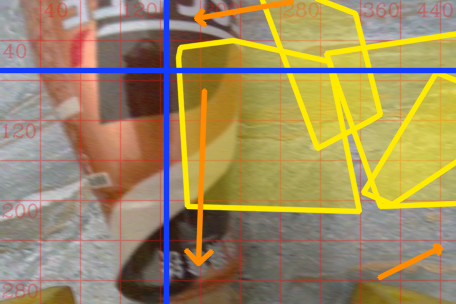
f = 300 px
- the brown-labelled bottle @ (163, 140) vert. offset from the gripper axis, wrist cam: Up 5.2cm
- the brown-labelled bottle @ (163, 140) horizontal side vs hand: Left
